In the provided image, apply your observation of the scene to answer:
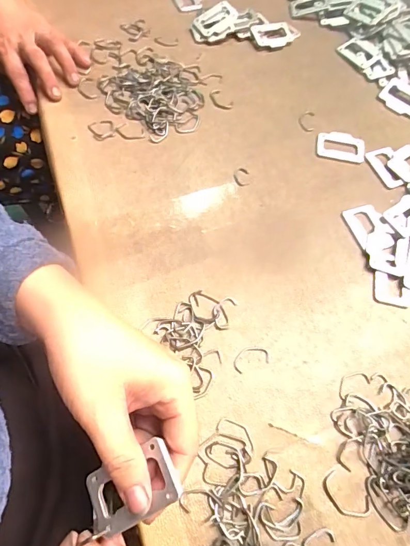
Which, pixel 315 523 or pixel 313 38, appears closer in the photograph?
pixel 315 523

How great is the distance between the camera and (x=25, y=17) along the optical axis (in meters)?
0.445

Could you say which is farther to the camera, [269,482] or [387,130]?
[387,130]

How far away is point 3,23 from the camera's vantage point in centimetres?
43.1

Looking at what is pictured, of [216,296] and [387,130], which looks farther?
[387,130]

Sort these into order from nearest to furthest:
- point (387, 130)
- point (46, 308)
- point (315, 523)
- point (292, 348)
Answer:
point (46, 308)
point (315, 523)
point (292, 348)
point (387, 130)

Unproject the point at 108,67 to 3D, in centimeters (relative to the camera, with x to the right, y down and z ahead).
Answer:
(-11.7, -24.8, 45.9)

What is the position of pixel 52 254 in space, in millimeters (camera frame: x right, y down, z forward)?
(-93, -11, 232)

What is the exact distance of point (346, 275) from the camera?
0.362 m

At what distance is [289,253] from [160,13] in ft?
1.286

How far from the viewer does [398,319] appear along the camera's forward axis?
1.127ft

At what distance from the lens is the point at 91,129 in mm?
414

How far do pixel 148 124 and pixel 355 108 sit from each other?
0.820 feet

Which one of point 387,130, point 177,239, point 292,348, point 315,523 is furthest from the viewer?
point 387,130

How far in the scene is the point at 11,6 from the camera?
440mm

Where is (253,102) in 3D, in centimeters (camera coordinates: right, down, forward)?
(5.7, -20.2, 45.2)

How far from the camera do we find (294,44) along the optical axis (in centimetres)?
51.3

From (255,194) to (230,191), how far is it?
0.027 metres

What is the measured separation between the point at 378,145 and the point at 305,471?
1.153 feet

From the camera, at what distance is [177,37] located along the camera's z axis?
49.5 centimetres

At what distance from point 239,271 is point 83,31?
374 mm

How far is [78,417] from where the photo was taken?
0.196m

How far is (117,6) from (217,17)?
137 millimetres
